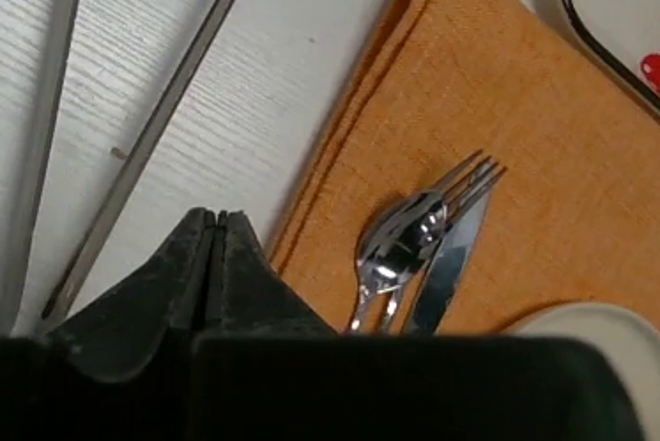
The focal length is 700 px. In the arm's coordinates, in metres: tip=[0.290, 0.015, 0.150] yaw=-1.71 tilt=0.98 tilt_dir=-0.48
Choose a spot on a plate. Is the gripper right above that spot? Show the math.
Plate: pixel (646, 363)
Going straight down, the gripper lands at: (75, 195)
Error right in the image ≈ 0.321 m
Error up in the image ≈ -0.102 m
Image right, in the arm's axes = (cos(yaw), sin(yaw)) = (cos(-1.71), sin(-1.71)) = (-0.139, -0.990)
Image up, in the arm's axes = (-sin(yaw), cos(yaw)) = (0.990, -0.139)
Move = error right * image right + error up * image up = 0.321 * (-0.139, -0.990) + (-0.102) * (0.990, -0.139) = (-0.146, -0.304) m
New position = tip + move = (0.290, 0.015) + (-0.146, -0.304) = (0.144, -0.289) m
Distance to move = sqrt((-0.146)^2 + (-0.304)^2) = 0.337 m
Lined up (within 0.02 m)? 0.337 >= 0.02, so no
